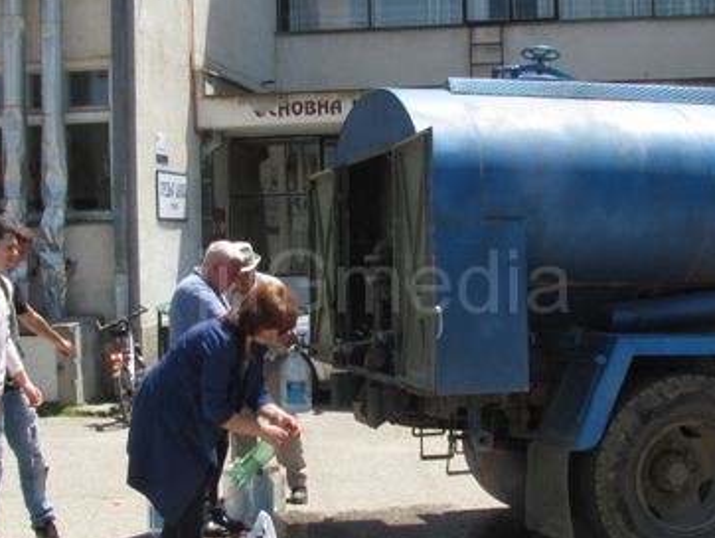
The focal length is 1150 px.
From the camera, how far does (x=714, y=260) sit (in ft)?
20.7

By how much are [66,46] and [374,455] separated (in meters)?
6.51

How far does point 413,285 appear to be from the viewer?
5.90 meters

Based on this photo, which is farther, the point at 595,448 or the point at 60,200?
the point at 60,200

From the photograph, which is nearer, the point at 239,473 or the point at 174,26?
the point at 239,473

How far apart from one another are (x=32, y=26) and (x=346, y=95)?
3.80m

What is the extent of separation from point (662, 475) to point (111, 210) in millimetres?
8718

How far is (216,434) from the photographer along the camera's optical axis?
5667mm

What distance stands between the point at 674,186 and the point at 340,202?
2.20m

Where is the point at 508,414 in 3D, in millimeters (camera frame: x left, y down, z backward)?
(-833, 800, -6314)

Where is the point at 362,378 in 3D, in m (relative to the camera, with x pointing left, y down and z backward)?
(-0.03, 0.67, -7.02)

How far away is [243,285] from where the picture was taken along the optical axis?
678 centimetres

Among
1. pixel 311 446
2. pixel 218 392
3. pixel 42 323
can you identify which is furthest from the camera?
pixel 311 446

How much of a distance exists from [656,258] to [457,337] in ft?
4.29

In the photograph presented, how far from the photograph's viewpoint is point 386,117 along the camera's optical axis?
20.8ft

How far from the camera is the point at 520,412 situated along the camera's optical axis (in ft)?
20.6

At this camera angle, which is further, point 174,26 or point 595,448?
point 174,26

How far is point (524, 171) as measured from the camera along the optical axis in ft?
19.2

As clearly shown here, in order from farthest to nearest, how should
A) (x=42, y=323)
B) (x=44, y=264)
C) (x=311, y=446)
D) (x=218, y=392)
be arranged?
(x=44, y=264) > (x=311, y=446) > (x=42, y=323) > (x=218, y=392)

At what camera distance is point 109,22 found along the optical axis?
13.4m

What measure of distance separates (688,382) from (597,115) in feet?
4.91

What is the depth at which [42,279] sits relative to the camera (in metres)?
13.1

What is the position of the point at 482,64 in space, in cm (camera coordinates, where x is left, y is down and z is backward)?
(-193, -314, -1765)
